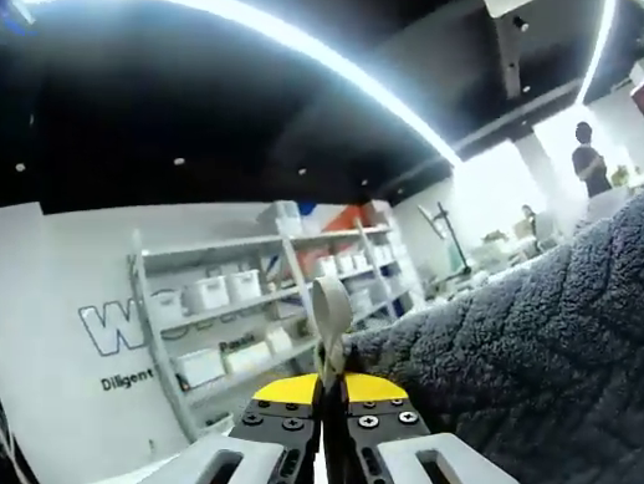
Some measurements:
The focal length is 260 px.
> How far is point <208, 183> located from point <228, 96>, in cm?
About 116.1 cm, straight-line.
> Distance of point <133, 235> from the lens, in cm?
Estimated at 163.3 cm.
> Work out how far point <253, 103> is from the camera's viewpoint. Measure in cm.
The depth is 202.3 cm.
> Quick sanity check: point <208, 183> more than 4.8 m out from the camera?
No.
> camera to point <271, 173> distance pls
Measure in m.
I'd estimate 3.168 m.
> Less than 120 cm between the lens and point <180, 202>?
No.
